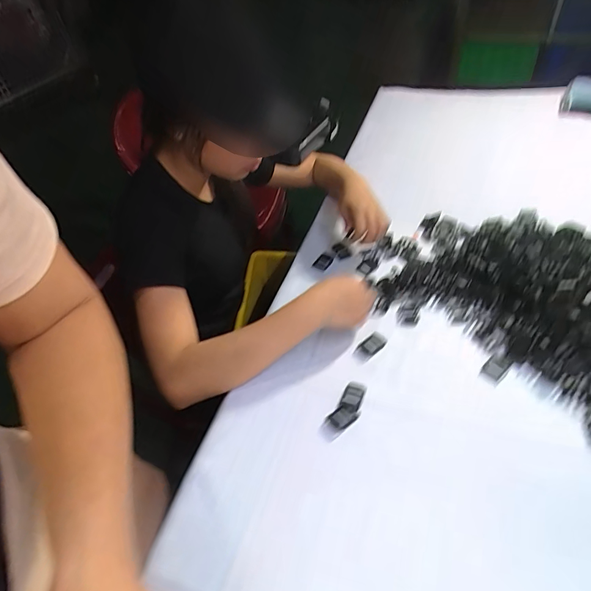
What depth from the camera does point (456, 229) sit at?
742mm

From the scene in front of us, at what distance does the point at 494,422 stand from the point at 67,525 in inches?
17.66

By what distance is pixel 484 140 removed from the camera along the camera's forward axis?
1.240m

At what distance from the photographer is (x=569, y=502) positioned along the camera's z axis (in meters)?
0.423

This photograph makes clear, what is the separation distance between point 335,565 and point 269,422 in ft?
0.550

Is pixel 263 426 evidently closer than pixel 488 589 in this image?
No

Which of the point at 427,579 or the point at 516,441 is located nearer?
the point at 427,579

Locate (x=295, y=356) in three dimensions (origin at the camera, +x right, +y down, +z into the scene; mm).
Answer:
(0, 85, 572)

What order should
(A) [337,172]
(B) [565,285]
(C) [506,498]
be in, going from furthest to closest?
1. (A) [337,172]
2. (B) [565,285]
3. (C) [506,498]

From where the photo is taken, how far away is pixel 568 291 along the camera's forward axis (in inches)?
22.09

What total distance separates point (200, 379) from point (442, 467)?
0.315m

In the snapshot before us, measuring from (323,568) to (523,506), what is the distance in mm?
220

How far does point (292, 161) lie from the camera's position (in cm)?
53.4

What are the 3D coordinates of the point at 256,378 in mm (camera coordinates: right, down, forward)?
(-52, 111, 550)

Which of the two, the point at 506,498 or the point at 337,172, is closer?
the point at 506,498

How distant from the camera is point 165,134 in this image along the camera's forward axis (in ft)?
1.914

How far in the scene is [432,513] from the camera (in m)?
0.431

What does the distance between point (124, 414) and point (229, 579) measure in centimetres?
23.6

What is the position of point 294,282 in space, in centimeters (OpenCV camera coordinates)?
(-0.2, -2.2, 68.6)

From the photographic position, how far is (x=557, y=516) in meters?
0.416

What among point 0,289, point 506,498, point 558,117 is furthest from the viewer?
point 558,117

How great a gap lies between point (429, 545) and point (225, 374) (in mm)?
302

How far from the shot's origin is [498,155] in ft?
4.085
